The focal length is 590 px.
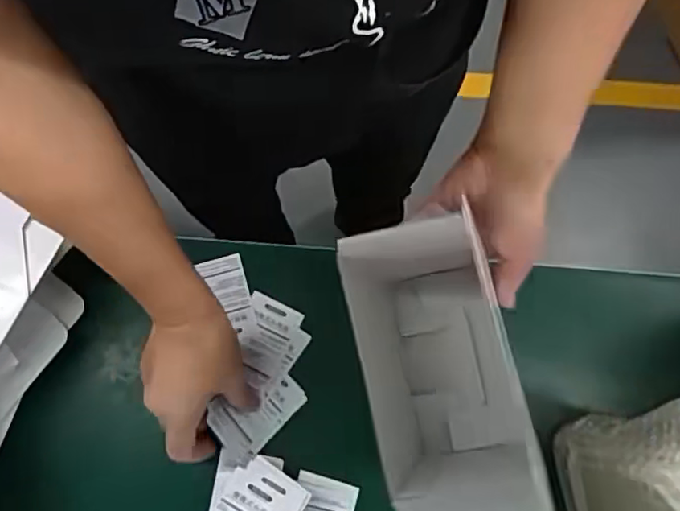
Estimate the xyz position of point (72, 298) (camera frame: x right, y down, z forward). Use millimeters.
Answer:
(-255, 41, 531)

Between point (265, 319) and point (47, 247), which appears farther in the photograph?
point (265, 319)

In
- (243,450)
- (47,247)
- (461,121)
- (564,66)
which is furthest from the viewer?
(461,121)

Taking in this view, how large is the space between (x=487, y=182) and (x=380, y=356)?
189 millimetres

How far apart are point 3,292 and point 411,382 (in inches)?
14.09

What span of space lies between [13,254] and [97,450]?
0.23 meters

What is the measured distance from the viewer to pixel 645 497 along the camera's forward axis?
432 millimetres

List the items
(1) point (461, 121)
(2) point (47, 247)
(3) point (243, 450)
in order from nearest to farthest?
(2) point (47, 247)
(3) point (243, 450)
(1) point (461, 121)

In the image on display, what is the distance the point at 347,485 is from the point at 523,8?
1.324 feet

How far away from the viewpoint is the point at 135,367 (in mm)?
557

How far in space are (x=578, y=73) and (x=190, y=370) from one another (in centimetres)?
34.9

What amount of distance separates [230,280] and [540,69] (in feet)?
1.08

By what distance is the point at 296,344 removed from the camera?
1.845ft

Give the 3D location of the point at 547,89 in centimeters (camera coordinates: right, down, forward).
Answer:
(13.2, -10.7, 40.1)

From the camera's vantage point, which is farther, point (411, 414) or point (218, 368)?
point (411, 414)

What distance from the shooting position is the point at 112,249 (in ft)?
1.26

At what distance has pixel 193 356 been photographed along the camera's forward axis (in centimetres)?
46.6

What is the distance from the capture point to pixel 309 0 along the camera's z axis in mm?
263

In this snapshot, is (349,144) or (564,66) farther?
(349,144)

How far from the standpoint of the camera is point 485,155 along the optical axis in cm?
45.8

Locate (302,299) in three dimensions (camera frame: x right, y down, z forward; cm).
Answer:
(-3.9, 4.4, 57.6)

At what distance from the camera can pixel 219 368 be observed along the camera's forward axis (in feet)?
1.55

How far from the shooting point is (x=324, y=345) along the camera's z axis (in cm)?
56.3
